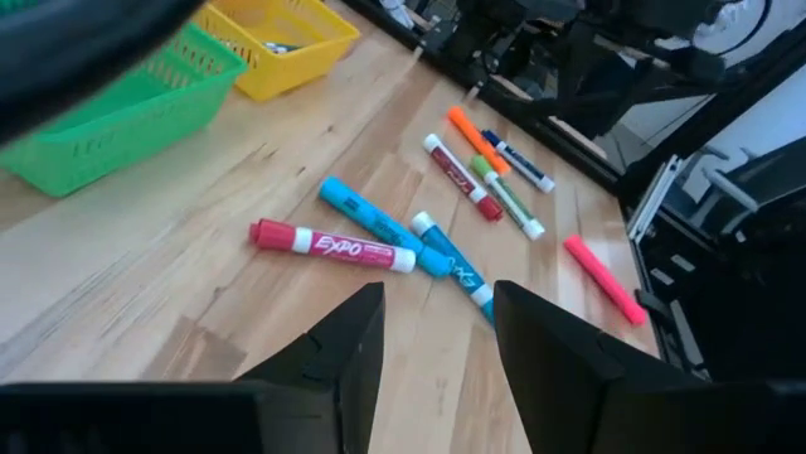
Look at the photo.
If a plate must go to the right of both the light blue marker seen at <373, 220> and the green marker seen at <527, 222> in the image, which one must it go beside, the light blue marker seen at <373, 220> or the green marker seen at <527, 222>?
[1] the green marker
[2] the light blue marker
[1] the green marker
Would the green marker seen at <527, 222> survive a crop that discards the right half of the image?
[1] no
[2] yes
[1] no
